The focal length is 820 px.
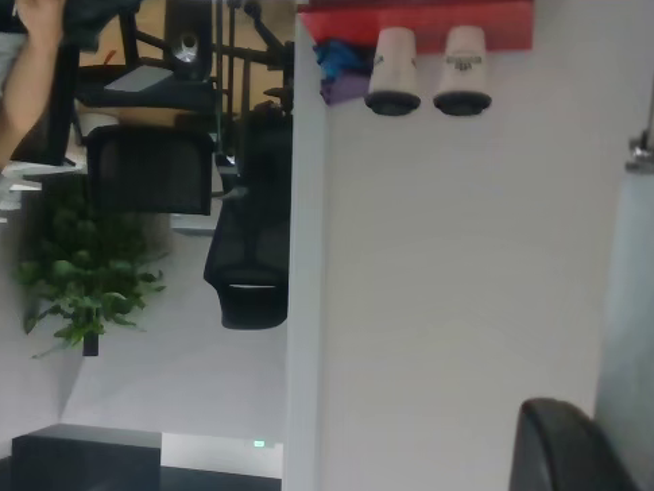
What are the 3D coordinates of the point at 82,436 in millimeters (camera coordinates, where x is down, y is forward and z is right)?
(1263, 5389, -1612)

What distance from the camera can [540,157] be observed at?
1.482 metres

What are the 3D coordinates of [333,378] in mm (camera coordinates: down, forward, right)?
(256, 1581, 13)

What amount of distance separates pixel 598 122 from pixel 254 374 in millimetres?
3716

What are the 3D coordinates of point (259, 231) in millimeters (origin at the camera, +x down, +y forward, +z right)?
(-60, 3476, -285)

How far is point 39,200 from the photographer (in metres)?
5.090

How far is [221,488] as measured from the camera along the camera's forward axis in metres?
5.114

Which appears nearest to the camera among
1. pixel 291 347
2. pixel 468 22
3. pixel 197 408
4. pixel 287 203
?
pixel 468 22

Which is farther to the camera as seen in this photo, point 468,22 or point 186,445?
point 186,445

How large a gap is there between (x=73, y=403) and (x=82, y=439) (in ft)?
0.831

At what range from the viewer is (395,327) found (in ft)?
5.094

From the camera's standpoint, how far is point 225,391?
4.978 m

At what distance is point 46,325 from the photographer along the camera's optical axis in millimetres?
5209

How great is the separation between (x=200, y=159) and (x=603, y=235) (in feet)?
6.505

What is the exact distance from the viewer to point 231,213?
350.6 centimetres

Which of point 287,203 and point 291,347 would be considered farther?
point 287,203

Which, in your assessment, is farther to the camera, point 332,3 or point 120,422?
point 120,422

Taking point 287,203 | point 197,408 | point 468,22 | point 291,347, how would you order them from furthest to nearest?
point 197,408 > point 287,203 > point 291,347 > point 468,22

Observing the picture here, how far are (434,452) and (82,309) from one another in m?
4.076

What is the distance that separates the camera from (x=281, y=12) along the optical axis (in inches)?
113.53

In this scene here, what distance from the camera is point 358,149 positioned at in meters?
1.575

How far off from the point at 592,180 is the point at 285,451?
757 millimetres

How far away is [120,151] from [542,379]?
2159 mm
